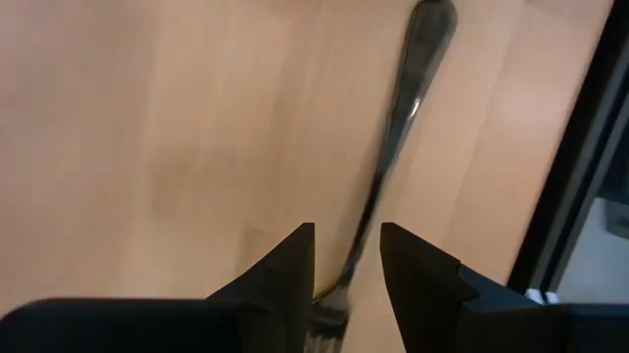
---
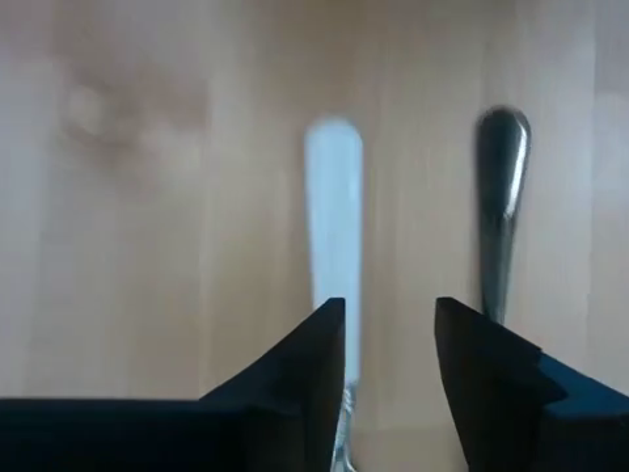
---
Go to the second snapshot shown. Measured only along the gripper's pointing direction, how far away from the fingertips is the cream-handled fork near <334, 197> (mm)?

I'd say 51 millimeters.

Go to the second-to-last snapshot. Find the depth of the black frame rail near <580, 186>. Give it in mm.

It's 173 millimeters away.

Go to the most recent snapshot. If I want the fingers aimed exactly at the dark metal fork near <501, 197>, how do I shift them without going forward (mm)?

Jog 49 millimeters to the right and 15 millimeters up.

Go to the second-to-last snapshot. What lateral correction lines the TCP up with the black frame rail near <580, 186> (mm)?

Maybe 134 millimeters to the right.

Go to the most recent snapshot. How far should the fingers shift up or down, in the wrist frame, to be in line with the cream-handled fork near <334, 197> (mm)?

Should be 18 millimeters up.

